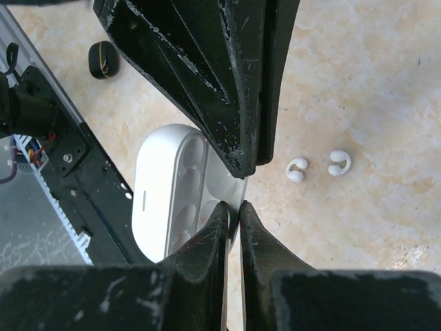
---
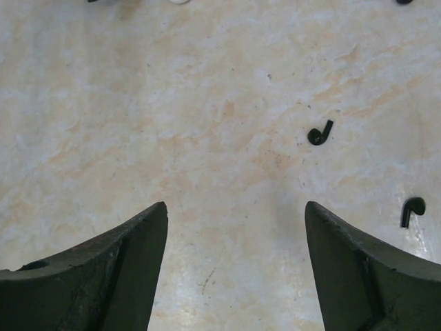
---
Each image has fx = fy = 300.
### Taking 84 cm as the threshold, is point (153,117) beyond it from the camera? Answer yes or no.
No.

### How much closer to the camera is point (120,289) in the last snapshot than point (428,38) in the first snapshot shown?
19.2 cm.

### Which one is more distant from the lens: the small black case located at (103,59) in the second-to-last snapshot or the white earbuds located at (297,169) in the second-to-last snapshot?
The small black case.

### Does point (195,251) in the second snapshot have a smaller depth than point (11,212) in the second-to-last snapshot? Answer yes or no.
Yes.

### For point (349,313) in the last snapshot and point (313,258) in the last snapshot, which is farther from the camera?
Point (313,258) in the last snapshot.

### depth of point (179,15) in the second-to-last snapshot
10.3 cm.

